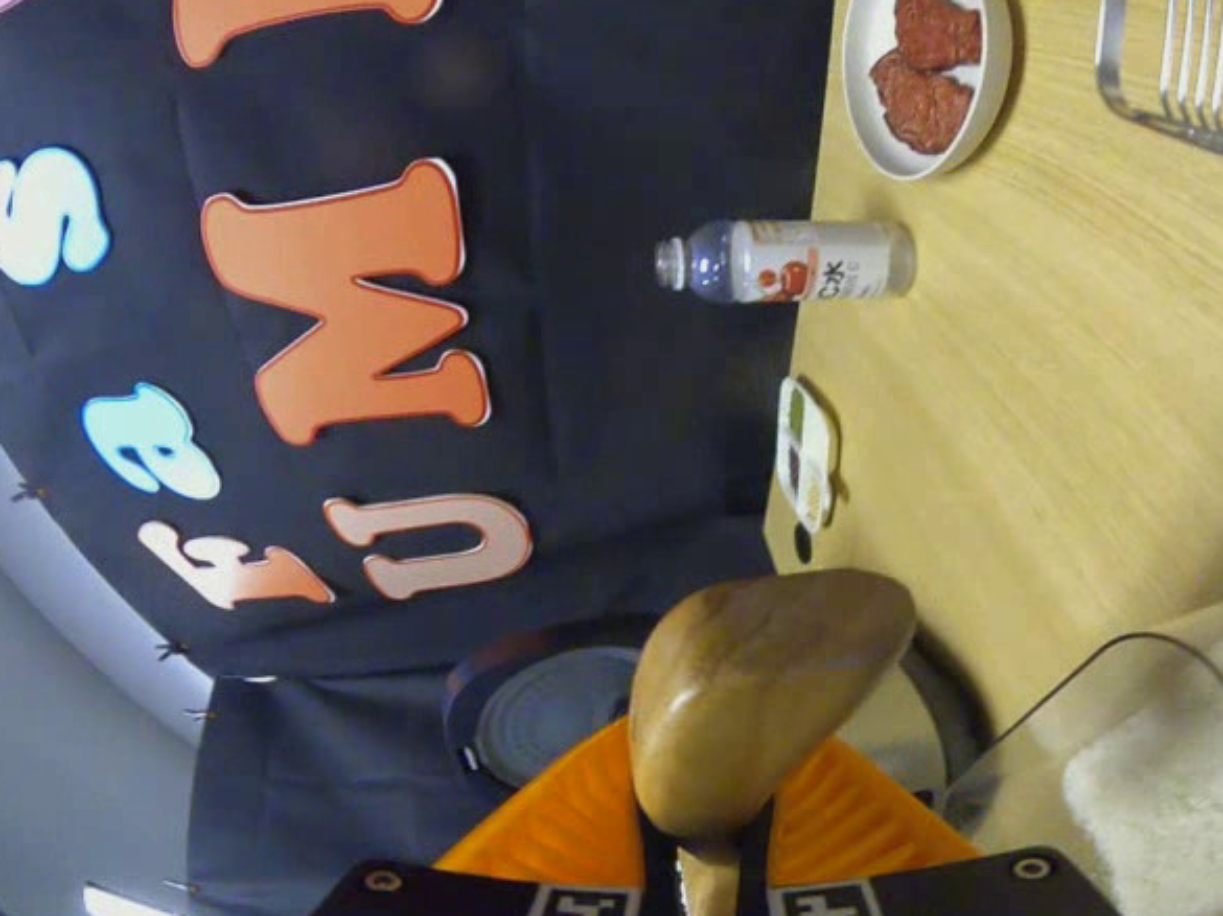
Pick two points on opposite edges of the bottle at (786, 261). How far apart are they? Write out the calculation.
True size ≈ 19.2 cm
Edges: (655, 261), (914, 261)
Apparent size = 914 - 655 = 259 px
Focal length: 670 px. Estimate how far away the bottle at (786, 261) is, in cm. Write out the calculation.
Distance = focal length * true size / apparent size = 670 * 19.2 / 259 = 49.7 cm
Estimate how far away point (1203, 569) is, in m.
0.236
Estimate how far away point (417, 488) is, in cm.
89.8
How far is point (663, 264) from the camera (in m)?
0.474
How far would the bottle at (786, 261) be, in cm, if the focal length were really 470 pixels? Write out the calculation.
Distance = focal length * true size / apparent size = 470 * 19.2 / 259 = 34.8 cm
